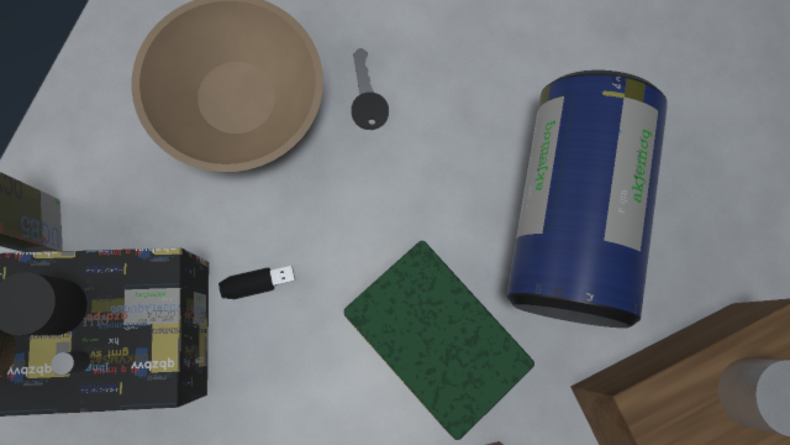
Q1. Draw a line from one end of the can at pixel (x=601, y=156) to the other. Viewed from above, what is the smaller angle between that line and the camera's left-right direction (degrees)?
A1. 78

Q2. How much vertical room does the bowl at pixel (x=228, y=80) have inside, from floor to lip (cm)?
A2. 2.4

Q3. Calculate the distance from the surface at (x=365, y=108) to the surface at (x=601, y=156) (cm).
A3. 13.6

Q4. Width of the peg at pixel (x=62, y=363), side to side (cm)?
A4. 0.9

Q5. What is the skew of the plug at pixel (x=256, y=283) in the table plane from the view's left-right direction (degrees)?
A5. 14

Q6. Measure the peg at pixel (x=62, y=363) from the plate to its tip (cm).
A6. 1.7

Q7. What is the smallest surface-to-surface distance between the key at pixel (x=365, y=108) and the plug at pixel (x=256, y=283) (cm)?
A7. 8.9

